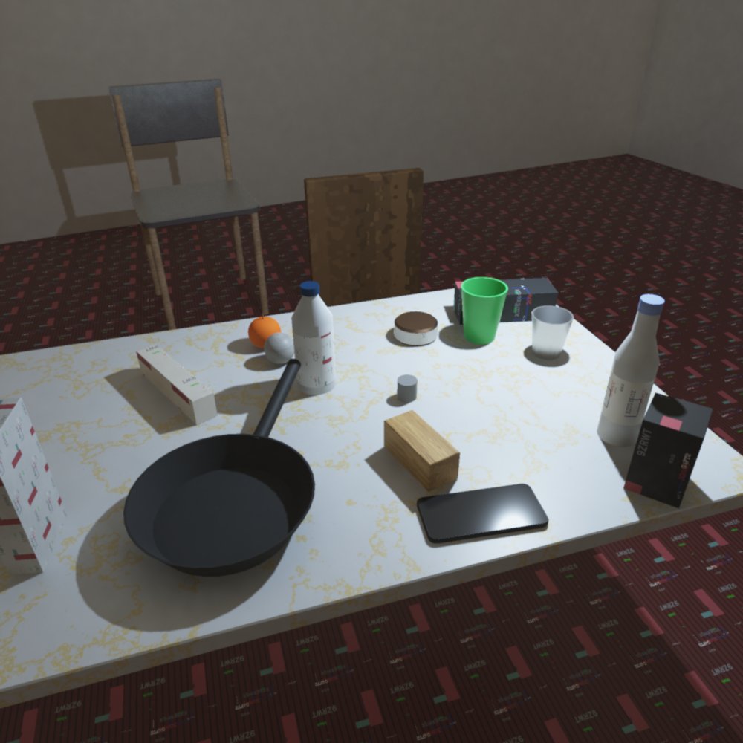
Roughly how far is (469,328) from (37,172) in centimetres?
293.2

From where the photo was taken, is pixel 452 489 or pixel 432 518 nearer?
pixel 432 518

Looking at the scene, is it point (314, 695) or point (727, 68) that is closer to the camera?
point (314, 695)

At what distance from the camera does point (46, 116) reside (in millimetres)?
3095

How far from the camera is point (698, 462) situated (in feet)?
2.963

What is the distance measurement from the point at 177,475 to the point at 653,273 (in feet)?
8.705

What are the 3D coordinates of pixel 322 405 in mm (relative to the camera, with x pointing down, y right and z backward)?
(56, -82, -1030)

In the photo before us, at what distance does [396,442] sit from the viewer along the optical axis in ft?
2.946

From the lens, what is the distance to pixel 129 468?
2.968ft

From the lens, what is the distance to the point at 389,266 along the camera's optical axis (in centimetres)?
254.7

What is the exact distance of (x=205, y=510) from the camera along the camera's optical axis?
2.716 ft

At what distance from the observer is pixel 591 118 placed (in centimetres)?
444.1

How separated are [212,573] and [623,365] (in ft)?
1.997

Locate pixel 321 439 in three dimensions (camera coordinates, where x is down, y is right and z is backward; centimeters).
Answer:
(10.5, -7.7, -95.6)

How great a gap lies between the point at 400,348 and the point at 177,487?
49.8 cm

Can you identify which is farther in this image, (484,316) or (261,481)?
(484,316)

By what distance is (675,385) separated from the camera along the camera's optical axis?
212.6cm

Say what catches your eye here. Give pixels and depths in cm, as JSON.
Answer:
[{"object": "cylinder", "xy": [406, 388], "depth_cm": 101.8}, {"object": "box", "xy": [667, 449], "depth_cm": 79.5}]
